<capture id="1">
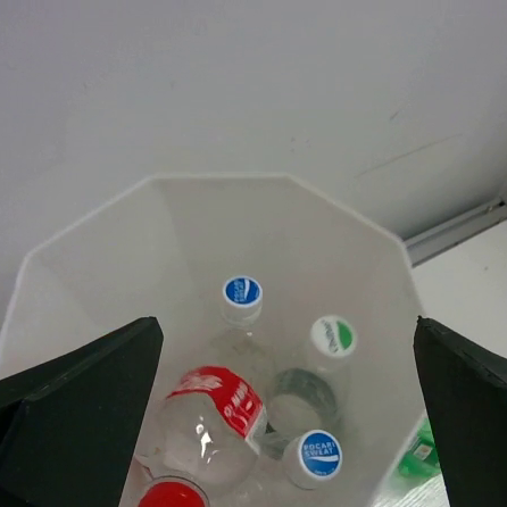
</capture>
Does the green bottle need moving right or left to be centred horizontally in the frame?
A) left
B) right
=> A
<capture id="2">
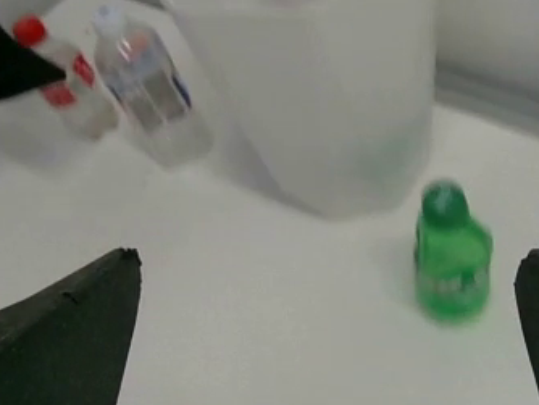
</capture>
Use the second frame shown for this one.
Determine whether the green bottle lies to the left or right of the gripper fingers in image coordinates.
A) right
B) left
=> A
